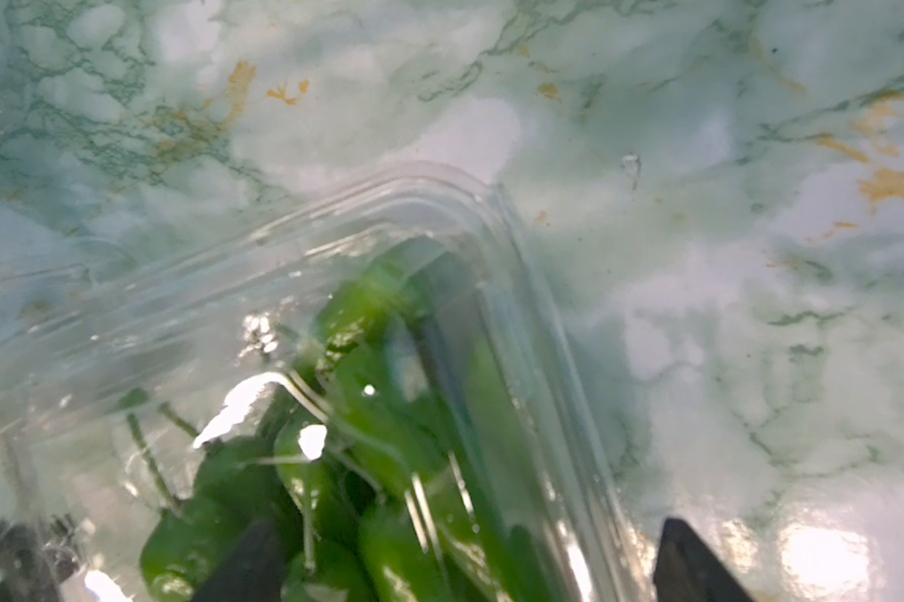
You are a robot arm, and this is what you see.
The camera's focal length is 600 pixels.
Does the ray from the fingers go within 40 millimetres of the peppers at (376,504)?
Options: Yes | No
Yes
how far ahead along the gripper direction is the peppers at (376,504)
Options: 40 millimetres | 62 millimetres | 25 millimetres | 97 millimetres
25 millimetres
